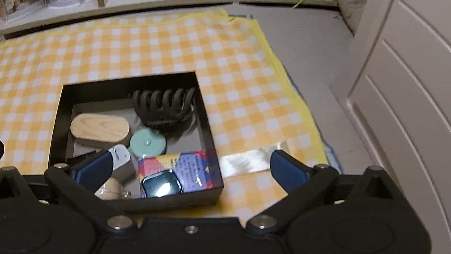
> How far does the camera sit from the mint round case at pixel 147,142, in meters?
Approximately 0.331 meters
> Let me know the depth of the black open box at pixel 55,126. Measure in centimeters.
Approximately 29.0 centimeters
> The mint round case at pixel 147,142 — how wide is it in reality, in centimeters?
Approximately 5.1 centimeters
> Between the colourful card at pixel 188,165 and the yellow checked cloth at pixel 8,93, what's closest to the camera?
The colourful card
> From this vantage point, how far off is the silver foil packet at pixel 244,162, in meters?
Approximately 0.320 meters
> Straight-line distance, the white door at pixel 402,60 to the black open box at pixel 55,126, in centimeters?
Approximately 50.4 centimeters
